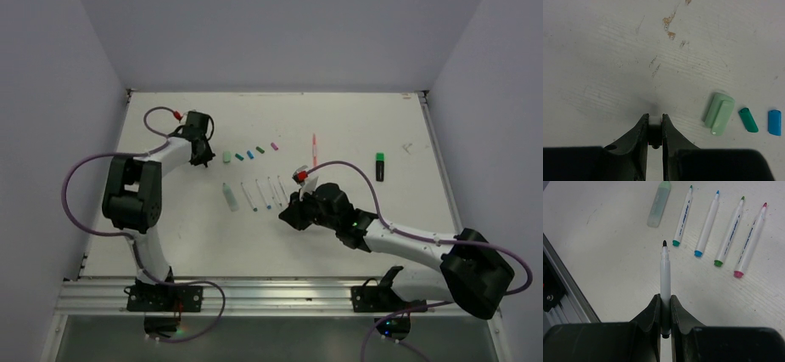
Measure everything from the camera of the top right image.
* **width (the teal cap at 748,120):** 1.3 centimeters
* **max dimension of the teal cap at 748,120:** 3.3 centimeters
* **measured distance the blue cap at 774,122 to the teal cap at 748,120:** 3.7 centimeters
